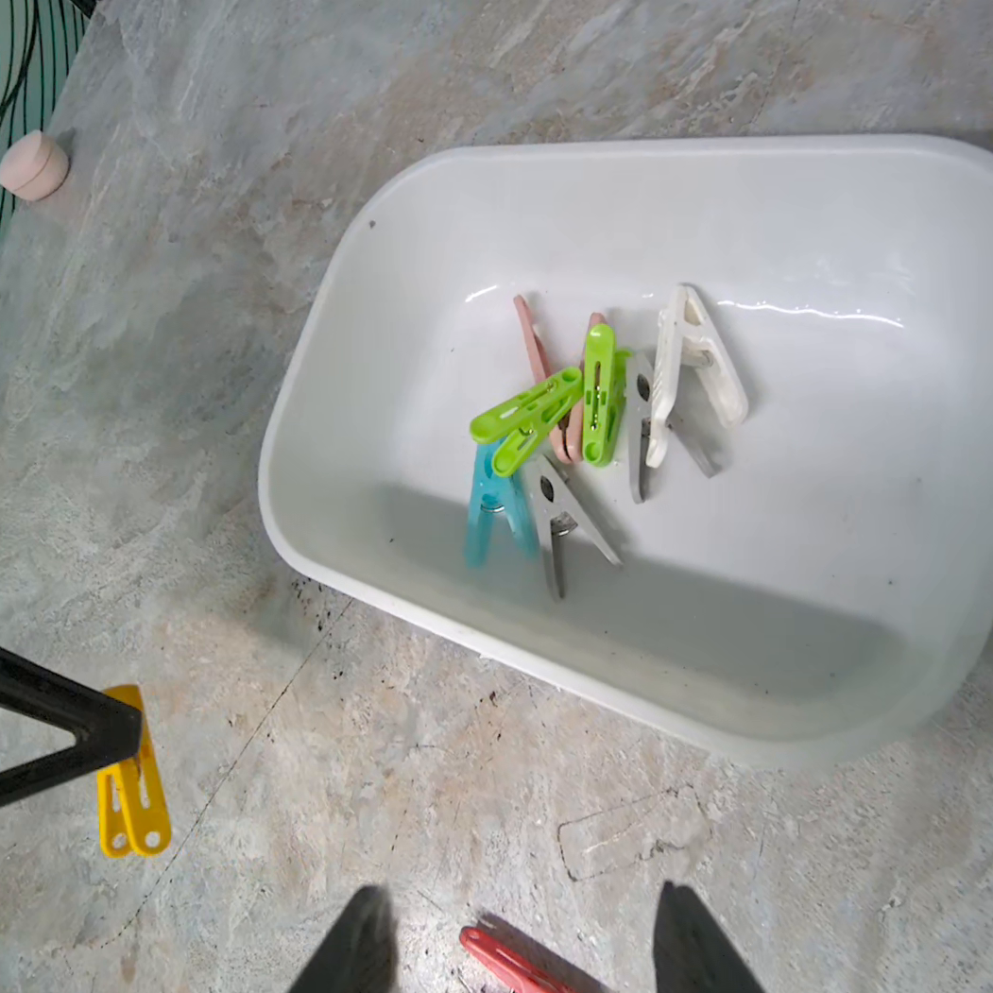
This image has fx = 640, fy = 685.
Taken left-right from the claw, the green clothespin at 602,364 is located four centimetres right.
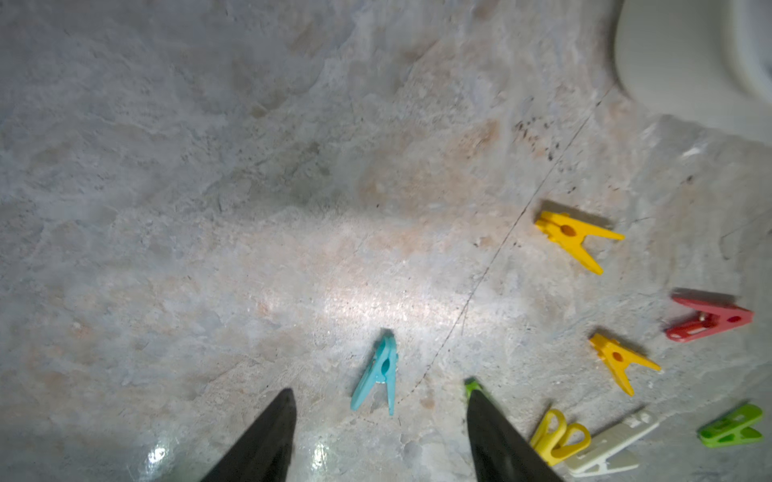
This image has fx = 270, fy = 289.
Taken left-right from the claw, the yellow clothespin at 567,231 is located twelve centimetres right.
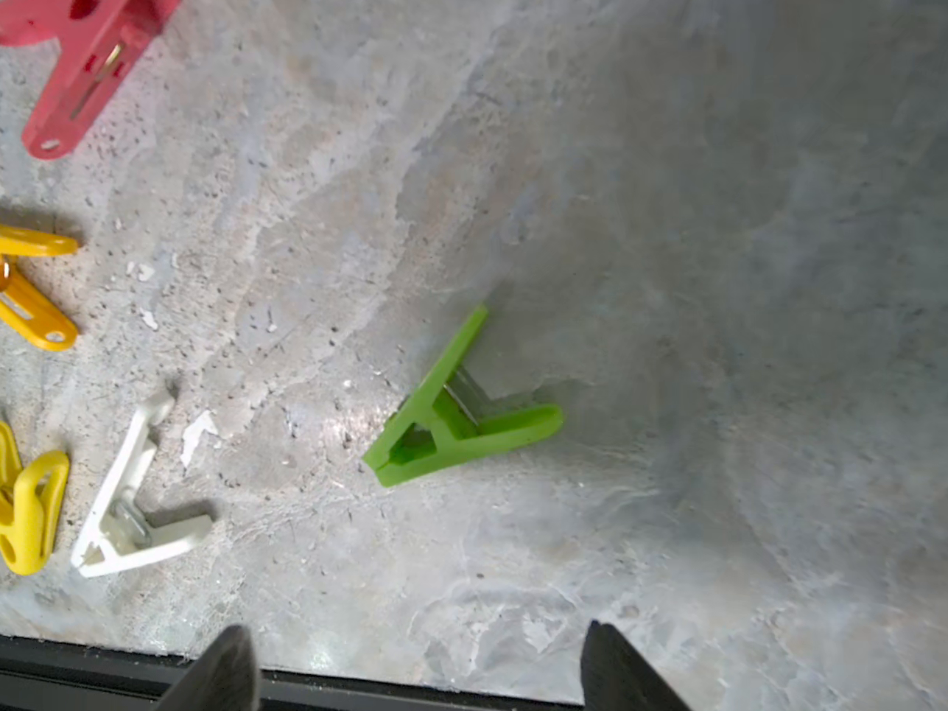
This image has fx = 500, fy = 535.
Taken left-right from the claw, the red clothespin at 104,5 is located seven centimetres left.
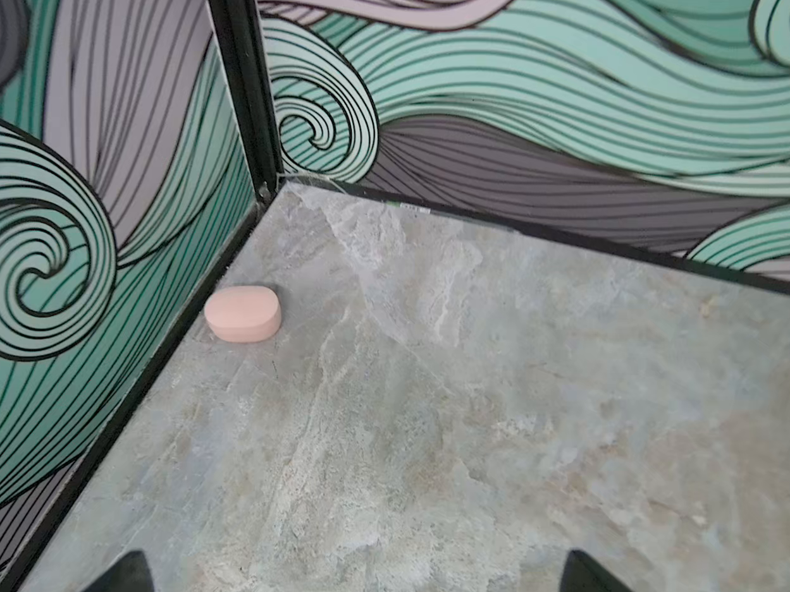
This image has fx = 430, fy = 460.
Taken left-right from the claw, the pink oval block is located nine centimetres left.
